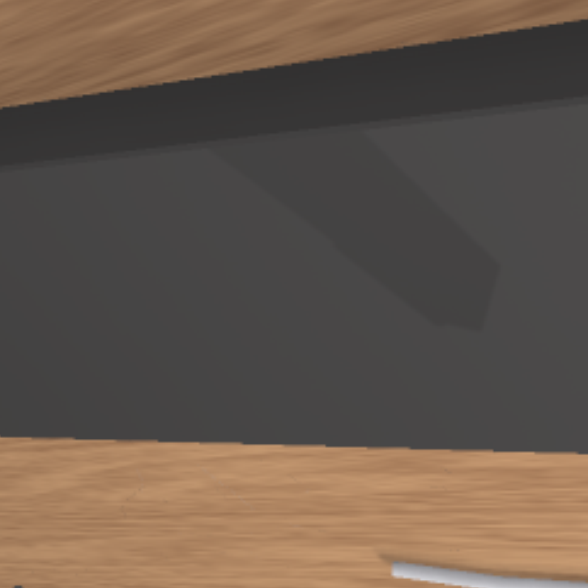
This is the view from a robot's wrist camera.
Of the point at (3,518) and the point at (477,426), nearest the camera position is the point at (477,426).
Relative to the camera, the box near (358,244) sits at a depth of 12.4 cm.
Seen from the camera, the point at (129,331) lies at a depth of 14.9 cm.
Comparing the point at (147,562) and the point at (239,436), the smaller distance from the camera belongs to the point at (239,436).
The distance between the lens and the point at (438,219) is 11.8 cm.
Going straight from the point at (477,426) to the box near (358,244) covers 4.7 cm.
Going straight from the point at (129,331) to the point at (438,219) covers 6.9 cm.
